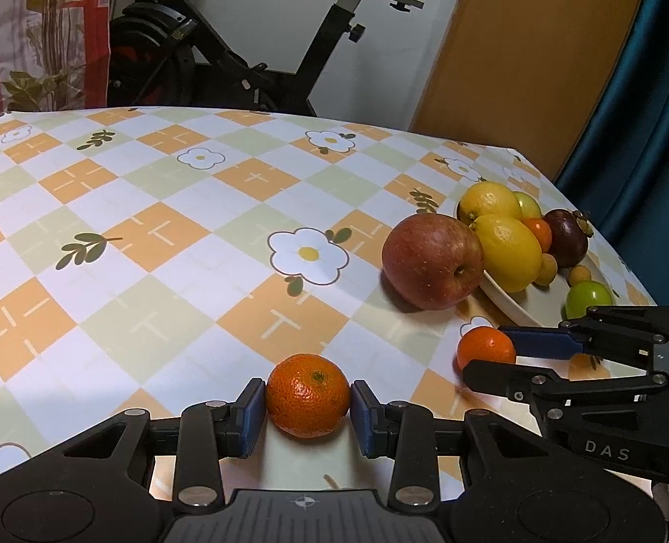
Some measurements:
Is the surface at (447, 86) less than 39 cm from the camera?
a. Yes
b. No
b

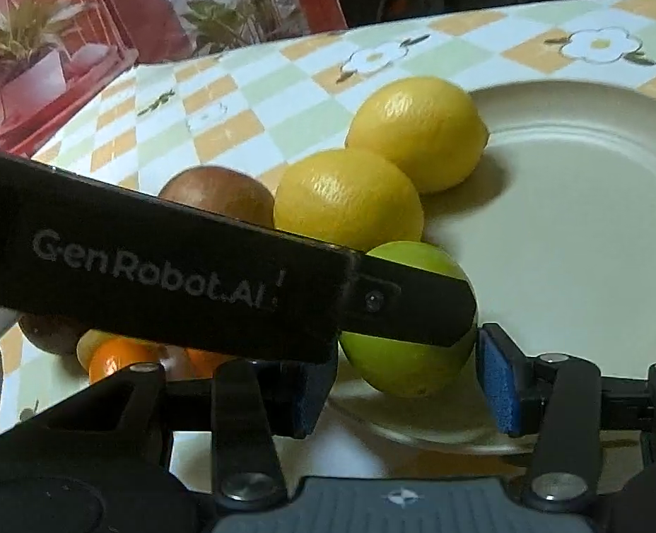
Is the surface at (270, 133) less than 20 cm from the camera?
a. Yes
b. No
b

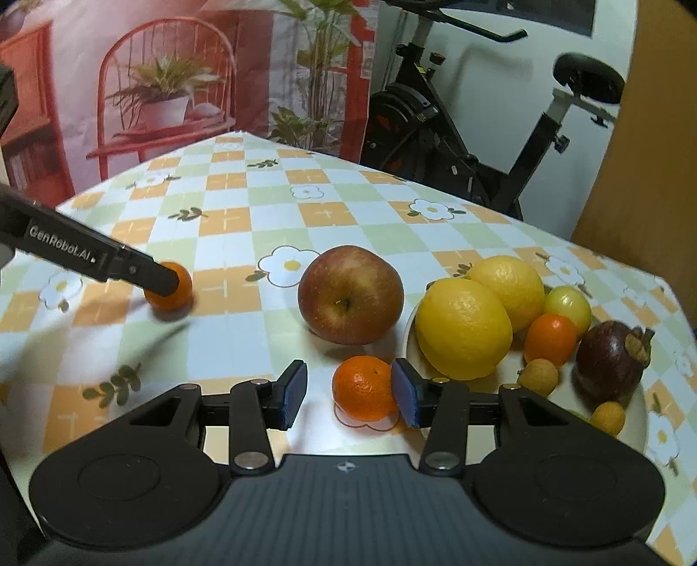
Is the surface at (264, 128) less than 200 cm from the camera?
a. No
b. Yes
b

